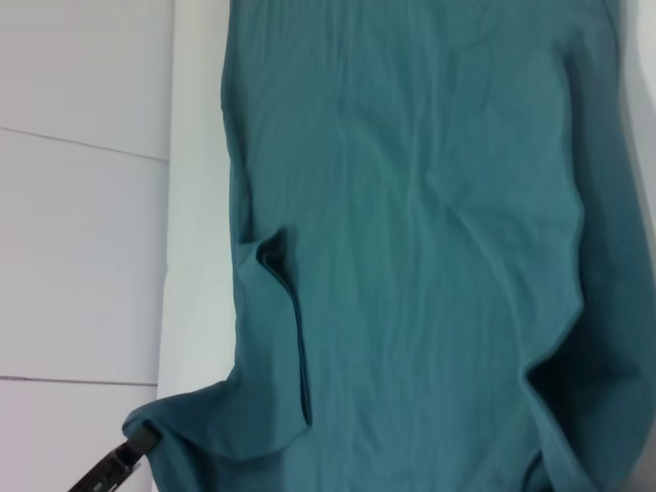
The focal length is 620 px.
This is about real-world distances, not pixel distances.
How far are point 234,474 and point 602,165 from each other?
0.363 meters

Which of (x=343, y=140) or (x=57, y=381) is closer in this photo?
(x=343, y=140)

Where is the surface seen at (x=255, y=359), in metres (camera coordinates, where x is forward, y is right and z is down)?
(0.510, -0.064, 0.091)

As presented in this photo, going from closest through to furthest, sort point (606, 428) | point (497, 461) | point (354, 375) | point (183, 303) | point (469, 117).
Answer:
point (606, 428) → point (497, 461) → point (469, 117) → point (354, 375) → point (183, 303)

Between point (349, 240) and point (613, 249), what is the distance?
195 mm

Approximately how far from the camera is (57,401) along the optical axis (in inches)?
34.71

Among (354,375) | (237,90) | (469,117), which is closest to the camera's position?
(469,117)

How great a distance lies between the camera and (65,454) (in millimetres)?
863

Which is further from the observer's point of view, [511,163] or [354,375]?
[354,375]

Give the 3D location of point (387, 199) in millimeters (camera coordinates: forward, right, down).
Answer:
(361, 32, -29)

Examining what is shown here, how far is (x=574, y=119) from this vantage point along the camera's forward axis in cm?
24.1

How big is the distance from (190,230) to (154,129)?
324 millimetres

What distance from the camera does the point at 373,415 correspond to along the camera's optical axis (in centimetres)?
34.8

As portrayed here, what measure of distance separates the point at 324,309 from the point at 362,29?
19.3cm

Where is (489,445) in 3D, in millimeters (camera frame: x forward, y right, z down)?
(264, 66, 83)

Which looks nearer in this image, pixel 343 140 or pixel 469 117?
pixel 469 117

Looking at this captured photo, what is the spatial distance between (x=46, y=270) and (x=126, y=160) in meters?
0.232

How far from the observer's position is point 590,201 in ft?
0.767

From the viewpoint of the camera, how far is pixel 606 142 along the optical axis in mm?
232

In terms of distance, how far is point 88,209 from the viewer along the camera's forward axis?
99.2 cm

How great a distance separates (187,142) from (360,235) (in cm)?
63.0

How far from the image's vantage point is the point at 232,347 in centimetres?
61.6

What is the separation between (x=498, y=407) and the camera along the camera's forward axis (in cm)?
26.2
